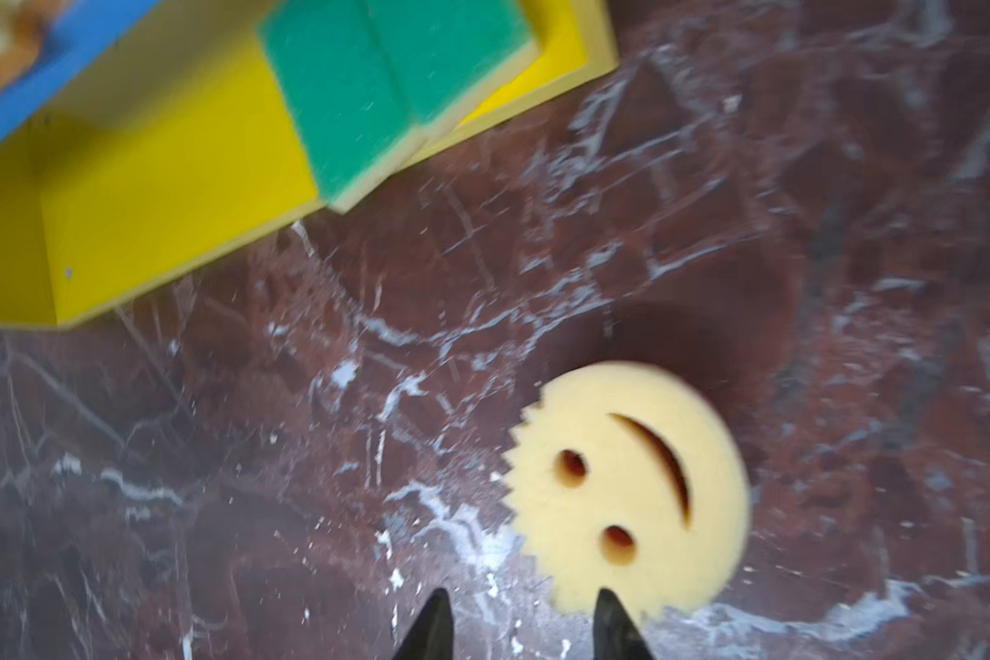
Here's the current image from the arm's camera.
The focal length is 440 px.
Q1. If a divider is placed between the smiley sponge at (625, 480) and the green sponge at (453, 29), on which side of it in the image does the green sponge at (453, 29) end up, left or right?
A1. left

Q2. If the green sponge at (453, 29) were knocked directly away from the smiley sponge at (625, 480), would it slide toward the left or right edge of the picture?
A2. left

